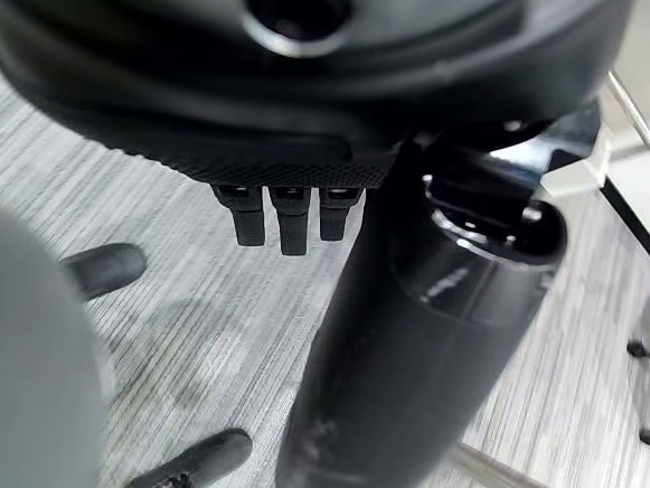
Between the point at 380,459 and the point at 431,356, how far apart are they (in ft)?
0.10

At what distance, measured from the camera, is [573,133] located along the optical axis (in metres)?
0.06

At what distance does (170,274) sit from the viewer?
0.58 meters

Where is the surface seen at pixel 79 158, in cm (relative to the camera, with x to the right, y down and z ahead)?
(-38.1, -13.3, 53.9)

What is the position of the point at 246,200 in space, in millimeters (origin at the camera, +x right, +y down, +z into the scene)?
(-32, -18, 141)

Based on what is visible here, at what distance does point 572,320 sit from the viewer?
113.8 cm

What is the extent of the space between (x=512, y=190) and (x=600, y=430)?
1.63 meters

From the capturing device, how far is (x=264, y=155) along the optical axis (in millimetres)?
68

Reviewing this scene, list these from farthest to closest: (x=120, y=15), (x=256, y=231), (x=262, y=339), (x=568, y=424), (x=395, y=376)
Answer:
(x=568, y=424) → (x=262, y=339) → (x=256, y=231) → (x=395, y=376) → (x=120, y=15)

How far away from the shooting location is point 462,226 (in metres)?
0.06

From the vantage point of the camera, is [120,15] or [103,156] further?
[103,156]

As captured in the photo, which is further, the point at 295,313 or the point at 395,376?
the point at 295,313

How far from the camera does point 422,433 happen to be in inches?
2.90

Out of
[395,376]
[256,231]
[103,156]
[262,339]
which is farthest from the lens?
[262,339]

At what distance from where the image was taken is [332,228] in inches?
6.45

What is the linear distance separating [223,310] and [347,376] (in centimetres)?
57.5

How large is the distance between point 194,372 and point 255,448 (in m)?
0.18

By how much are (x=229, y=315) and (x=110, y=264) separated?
0.21 metres

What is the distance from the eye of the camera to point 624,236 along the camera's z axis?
4.373ft

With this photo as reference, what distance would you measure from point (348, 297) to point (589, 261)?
58.13 inches

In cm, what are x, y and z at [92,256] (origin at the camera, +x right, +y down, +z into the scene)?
(-33.6, 1.9, 49.9)

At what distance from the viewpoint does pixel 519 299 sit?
6.0 cm

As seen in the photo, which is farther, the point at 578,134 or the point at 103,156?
the point at 103,156
